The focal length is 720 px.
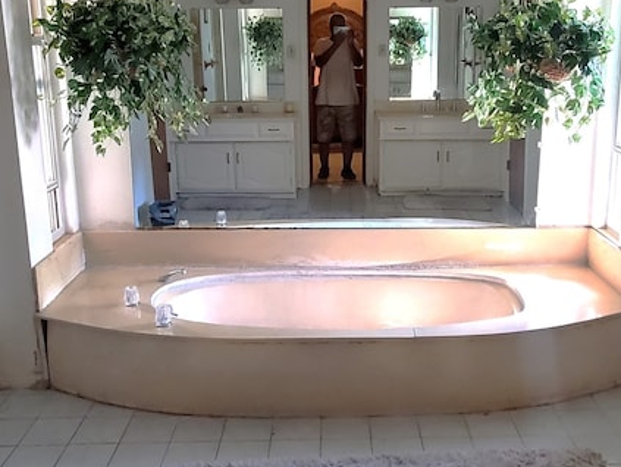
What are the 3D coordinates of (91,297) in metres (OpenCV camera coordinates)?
(-0.94, 0.27, 3.19)

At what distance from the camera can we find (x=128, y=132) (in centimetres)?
339

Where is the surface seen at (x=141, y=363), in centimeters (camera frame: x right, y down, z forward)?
(-66, 51, 289)

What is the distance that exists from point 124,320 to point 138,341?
0.14 m

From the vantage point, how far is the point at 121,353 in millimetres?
2905

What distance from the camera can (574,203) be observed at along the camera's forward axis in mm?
3376

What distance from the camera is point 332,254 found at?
11.5ft

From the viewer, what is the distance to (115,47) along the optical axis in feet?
9.31

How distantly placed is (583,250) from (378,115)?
1.19m

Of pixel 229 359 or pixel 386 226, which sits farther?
pixel 386 226

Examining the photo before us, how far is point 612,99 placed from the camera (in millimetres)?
3112

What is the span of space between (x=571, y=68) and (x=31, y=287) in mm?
2374

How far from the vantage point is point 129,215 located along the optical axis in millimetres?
3527

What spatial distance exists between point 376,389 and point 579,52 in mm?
1560

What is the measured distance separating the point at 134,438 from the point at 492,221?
187 centimetres

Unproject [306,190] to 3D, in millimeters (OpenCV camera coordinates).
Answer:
(-21, -216, 3559)

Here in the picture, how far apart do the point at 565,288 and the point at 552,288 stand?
0.06 m

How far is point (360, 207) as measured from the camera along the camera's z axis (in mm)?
3529

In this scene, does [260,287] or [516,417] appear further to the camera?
[260,287]

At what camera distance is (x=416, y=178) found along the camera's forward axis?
353 cm
